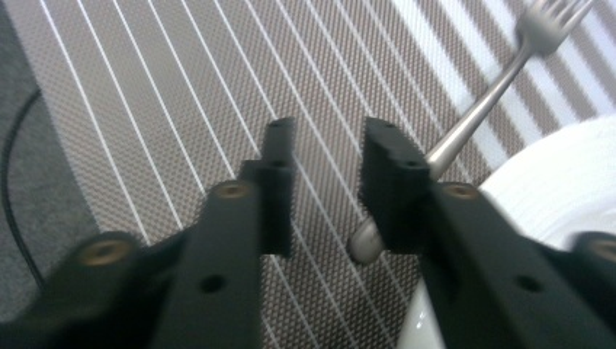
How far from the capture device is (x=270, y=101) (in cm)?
13.0

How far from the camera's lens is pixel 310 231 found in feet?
0.400

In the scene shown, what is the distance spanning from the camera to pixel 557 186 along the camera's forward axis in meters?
0.104

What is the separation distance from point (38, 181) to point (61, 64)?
2.594 ft

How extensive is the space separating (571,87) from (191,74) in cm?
17.8

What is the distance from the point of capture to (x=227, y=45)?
13.2cm

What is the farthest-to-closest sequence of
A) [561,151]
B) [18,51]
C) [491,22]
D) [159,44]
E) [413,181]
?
[18,51] → [491,22] → [159,44] → [561,151] → [413,181]

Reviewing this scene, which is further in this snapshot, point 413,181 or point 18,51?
point 18,51

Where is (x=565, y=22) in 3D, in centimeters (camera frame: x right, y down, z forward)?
(13.1, -7.6, 15.7)

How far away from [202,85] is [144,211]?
5.4 centimetres

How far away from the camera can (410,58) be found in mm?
143

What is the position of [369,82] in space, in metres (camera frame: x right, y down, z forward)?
(0.028, -0.040, 0.138)

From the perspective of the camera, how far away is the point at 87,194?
114mm

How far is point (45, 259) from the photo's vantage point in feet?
2.267

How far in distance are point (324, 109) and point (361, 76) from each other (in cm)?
2.3

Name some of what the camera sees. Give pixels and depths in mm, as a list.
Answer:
- fork handle (465, 131): 137 mm

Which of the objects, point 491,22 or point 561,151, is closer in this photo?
point 561,151

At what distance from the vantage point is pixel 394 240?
0.287ft
